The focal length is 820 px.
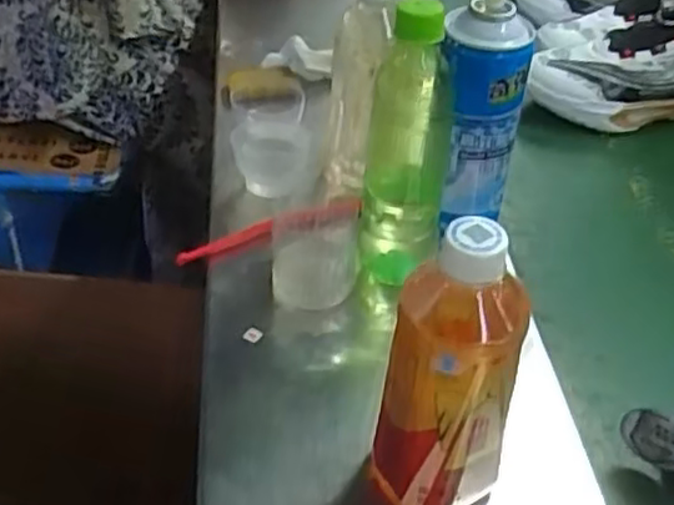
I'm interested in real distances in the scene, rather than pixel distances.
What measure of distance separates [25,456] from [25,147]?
42.7cm

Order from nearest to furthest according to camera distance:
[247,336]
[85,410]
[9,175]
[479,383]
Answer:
[479,383] < [247,336] < [9,175] < [85,410]

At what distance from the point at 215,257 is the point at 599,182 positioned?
0.367 m

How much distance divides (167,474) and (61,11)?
0.621 m

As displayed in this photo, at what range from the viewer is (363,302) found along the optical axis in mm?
615

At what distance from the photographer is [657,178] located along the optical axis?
2.559 feet

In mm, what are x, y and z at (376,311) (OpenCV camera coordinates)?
(30, 44, 616)

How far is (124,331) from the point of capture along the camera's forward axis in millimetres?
1007

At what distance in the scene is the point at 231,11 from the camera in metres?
1.180

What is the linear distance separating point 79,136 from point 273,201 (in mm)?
461

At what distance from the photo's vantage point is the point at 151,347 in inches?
40.03

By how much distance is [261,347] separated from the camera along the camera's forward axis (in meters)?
0.581

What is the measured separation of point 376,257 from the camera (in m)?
0.613

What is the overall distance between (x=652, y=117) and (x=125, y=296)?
2.040 feet

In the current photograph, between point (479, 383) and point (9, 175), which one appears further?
point (9, 175)

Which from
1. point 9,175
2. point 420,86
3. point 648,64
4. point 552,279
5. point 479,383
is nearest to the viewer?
point 479,383

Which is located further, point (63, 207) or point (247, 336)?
point (63, 207)

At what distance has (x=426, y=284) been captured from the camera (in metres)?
0.407

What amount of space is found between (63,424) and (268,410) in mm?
672

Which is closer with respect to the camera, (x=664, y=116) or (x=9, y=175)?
(x=664, y=116)

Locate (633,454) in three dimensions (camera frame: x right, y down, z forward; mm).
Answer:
(196, 134, 535)

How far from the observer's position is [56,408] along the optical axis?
1.101m

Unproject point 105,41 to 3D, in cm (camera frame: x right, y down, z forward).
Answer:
(-27.4, -25.0, 98.9)
